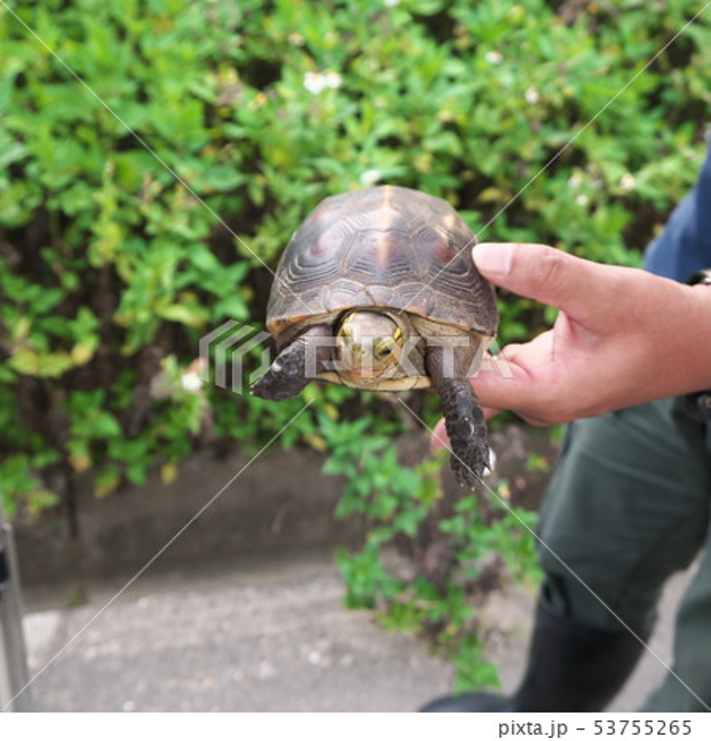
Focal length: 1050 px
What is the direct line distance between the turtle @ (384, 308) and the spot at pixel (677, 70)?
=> 0.244m
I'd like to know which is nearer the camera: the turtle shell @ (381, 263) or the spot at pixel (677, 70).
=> The turtle shell @ (381, 263)
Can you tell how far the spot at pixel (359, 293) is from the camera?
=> 0.499m
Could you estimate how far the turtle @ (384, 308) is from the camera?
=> 0.505m
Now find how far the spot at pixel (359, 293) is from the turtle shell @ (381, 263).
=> 0.018m
